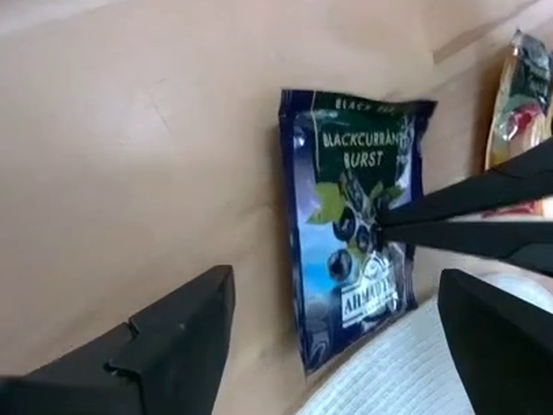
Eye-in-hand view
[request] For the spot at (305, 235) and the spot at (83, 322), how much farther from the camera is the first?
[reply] Around 1.2 inches deeper.
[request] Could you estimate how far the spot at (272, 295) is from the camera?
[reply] The camera is 4.6 inches from the spot at (272, 295).
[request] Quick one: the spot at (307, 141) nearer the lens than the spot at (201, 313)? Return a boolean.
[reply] false
